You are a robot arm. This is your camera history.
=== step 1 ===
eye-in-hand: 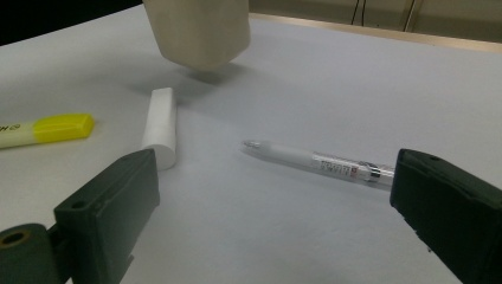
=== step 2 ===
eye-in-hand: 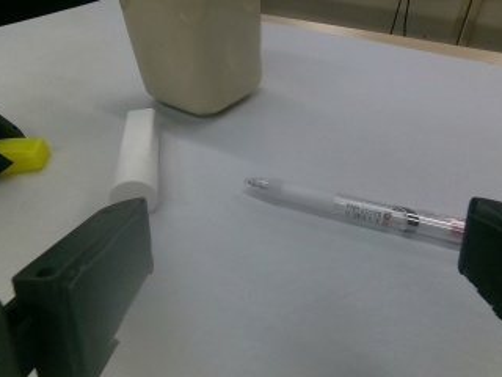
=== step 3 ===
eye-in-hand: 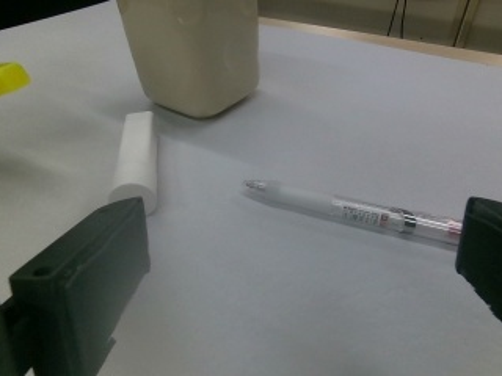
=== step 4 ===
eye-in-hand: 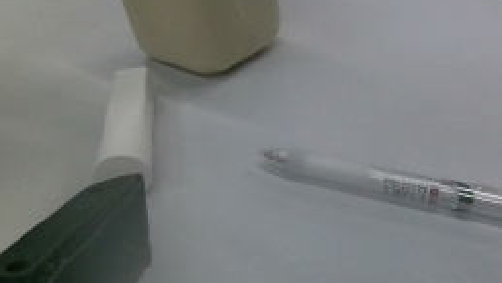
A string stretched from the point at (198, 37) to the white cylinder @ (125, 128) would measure 8.0 cm.
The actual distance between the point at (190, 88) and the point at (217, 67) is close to 2.1 cm.
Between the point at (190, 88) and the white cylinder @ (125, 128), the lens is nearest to the white cylinder @ (125, 128).
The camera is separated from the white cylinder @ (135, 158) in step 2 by 19.6 cm.
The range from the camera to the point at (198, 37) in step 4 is 25.5 cm.
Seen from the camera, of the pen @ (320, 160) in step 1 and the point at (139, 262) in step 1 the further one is the pen @ (320, 160) in step 1.
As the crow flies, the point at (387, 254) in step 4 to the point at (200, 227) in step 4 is 7.7 cm.
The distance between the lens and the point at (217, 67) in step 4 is 26.8 cm.
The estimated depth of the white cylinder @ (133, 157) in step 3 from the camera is 19.9 cm.
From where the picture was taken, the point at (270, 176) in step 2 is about 21.1 cm away.
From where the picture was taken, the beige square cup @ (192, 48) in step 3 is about 22.9 cm away.
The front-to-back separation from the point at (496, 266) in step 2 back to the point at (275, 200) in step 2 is 11.8 cm.
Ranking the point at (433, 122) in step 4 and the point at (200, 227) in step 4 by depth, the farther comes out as the point at (433, 122) in step 4.
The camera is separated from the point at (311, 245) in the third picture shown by 17.0 cm.
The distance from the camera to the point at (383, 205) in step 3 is 18.8 cm.
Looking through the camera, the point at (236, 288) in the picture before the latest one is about 15.5 cm away.
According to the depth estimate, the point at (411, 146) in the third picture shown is 22.9 cm from the camera.
